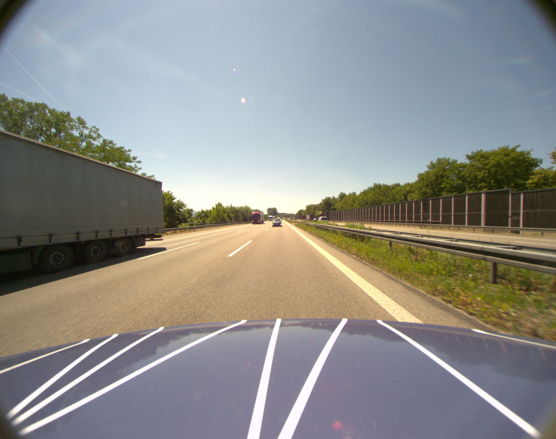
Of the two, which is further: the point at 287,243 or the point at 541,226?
the point at 541,226

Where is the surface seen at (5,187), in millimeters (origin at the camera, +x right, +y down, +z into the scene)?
(-7226, -898, 5165)

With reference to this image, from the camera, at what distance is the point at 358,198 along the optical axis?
6336 centimetres

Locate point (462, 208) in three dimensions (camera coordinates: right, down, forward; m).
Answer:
(24.17, -1.75, 25.77)

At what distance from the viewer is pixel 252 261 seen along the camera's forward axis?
7752 mm

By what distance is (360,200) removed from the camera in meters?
64.1

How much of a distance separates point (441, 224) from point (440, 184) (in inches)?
309

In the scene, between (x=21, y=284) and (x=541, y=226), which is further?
(x=541, y=226)

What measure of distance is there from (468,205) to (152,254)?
34.4 metres

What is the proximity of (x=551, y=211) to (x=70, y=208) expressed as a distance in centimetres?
3377

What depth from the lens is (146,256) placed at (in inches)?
378

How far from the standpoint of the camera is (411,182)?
6923 cm

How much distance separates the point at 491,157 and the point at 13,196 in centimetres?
4266

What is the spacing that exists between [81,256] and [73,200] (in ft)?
6.70

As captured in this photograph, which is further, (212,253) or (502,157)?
(502,157)

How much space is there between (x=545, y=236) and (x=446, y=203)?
432 inches

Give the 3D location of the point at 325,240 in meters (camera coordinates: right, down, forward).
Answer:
(2.99, 1.20, 12.48)

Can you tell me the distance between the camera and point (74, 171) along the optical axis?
6917 mm

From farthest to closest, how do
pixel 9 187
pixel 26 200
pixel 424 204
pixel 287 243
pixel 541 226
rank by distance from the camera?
pixel 424 204 > pixel 541 226 > pixel 287 243 > pixel 26 200 > pixel 9 187

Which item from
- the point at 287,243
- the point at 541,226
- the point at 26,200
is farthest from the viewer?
the point at 541,226

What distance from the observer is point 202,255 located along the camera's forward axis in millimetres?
9211

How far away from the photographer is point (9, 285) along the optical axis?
5574 mm

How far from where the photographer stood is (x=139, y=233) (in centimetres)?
990
